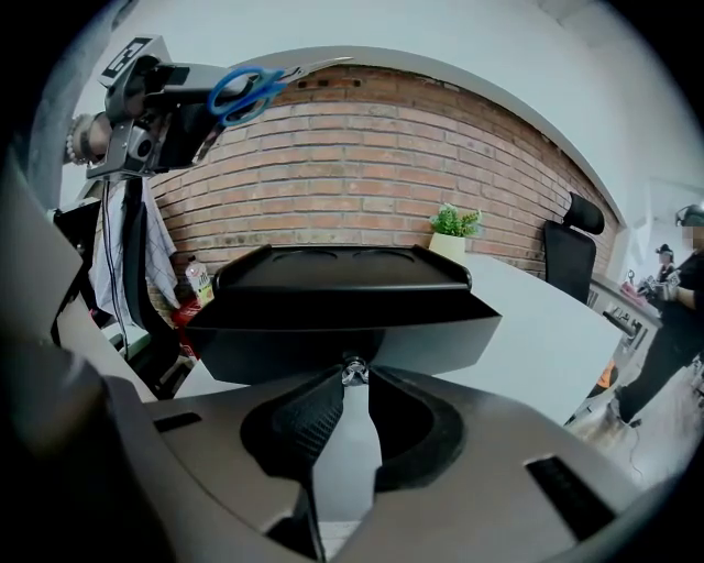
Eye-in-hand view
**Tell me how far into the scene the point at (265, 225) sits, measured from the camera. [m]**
0.584 meters

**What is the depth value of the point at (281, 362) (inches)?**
4.5 inches

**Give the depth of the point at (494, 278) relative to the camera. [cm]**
38.7 centimeters

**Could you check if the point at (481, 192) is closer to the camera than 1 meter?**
yes

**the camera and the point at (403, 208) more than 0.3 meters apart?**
yes

